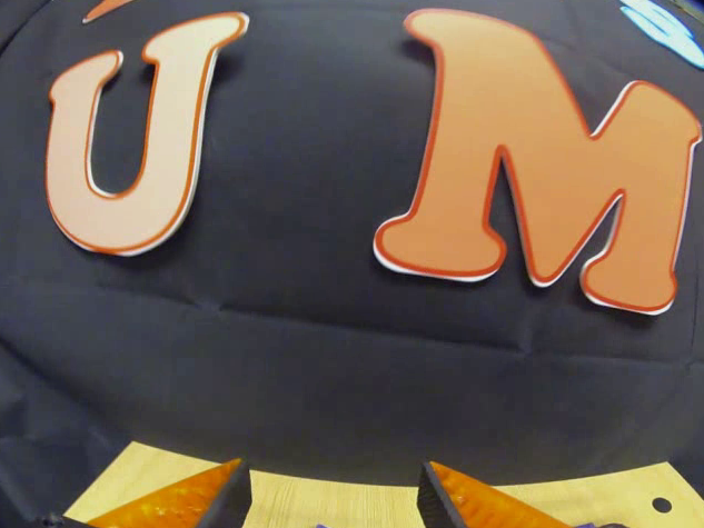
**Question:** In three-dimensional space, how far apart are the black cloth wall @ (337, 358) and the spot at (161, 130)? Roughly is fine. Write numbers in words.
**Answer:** twenty-five centimetres

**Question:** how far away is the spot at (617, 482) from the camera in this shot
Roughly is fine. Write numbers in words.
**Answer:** thirty-three centimetres

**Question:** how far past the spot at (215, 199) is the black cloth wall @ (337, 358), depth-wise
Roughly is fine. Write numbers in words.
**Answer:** four centimetres

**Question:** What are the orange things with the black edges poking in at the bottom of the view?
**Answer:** They look like the fingers of the gripper that the camera is mounted on.

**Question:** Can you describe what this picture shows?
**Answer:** Large orange cut-out letters, including a U and an M, are on a black backdrop above a light wooden surface, with two orange-and-black gripper fingers at the bottom edge.

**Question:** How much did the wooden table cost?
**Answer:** Can't tell from the photo.

